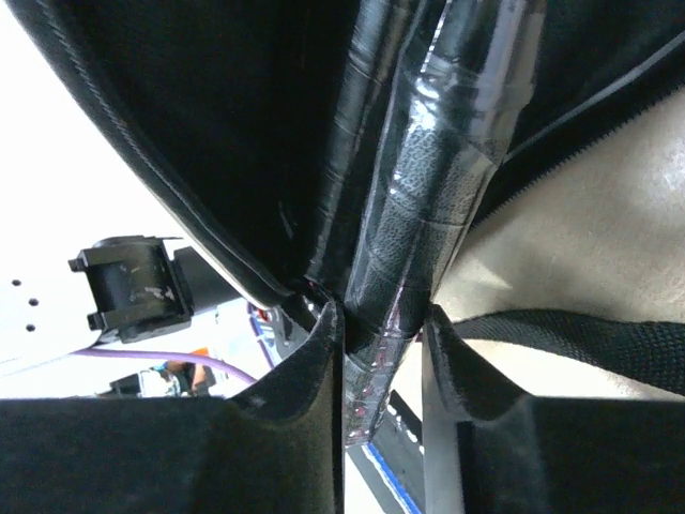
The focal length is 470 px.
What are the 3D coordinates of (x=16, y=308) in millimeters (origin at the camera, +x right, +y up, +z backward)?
(-223, -36, -342)

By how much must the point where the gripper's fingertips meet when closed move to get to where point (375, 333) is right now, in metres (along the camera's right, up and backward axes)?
(-0.006, -0.003, 0.020)

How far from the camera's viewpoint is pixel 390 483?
11.88 inches

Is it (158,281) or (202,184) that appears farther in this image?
(158,281)

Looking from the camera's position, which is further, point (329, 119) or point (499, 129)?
point (329, 119)

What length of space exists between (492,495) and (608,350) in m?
0.101

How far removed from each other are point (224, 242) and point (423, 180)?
0.222ft

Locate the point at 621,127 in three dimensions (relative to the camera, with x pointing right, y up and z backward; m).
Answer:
(0.065, 0.030, -0.102)

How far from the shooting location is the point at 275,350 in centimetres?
51.5

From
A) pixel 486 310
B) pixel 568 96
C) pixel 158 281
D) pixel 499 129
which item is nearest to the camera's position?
pixel 499 129

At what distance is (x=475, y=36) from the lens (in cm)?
7.7

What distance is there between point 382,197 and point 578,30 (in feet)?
0.192

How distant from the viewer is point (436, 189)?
97 mm

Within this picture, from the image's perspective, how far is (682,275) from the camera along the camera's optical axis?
9.8 cm

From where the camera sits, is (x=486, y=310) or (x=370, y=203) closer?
(x=370, y=203)

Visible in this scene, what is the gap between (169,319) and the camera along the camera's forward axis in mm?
412

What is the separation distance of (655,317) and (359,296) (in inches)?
2.98

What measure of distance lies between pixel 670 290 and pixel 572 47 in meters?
0.062

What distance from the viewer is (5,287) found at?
0.342 metres

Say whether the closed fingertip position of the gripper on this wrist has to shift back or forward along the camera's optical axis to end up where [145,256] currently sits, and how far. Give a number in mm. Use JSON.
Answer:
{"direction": "forward", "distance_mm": 261}

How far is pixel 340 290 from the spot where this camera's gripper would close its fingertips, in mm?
17

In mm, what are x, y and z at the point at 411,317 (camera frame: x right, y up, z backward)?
(19, -16, -123)

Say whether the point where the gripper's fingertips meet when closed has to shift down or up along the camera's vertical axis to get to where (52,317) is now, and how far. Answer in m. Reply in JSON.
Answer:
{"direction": "down", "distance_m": 0.026}

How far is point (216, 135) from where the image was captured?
0.427 ft

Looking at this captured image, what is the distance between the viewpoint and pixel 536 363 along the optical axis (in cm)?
15.1

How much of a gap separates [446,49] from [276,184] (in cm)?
7.8

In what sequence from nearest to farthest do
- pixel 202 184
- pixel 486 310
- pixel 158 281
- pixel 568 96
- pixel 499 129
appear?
pixel 499 129 < pixel 568 96 < pixel 202 184 < pixel 486 310 < pixel 158 281
